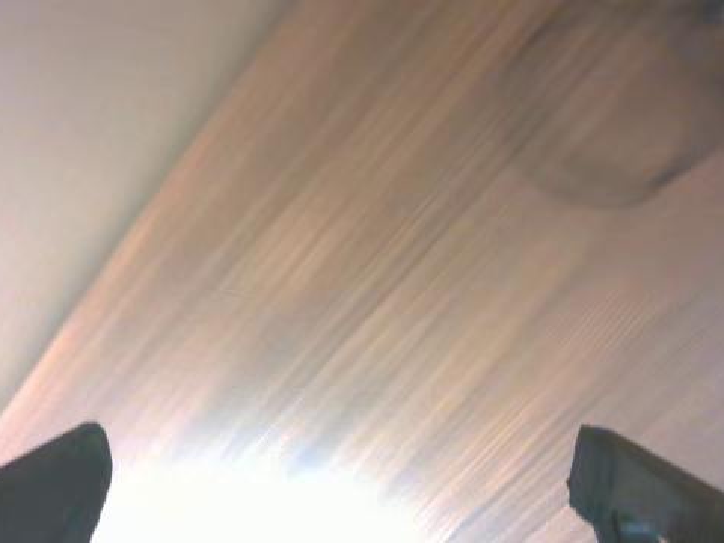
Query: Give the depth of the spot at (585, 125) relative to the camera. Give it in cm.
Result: 32.9 cm
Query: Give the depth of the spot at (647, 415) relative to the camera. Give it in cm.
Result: 28.9 cm
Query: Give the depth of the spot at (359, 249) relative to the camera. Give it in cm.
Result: 37.6 cm
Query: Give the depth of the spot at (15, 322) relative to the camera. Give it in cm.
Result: 45.7 cm
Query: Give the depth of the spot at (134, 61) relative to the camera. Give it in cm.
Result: 38.1 cm
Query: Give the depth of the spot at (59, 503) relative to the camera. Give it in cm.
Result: 7.7 cm
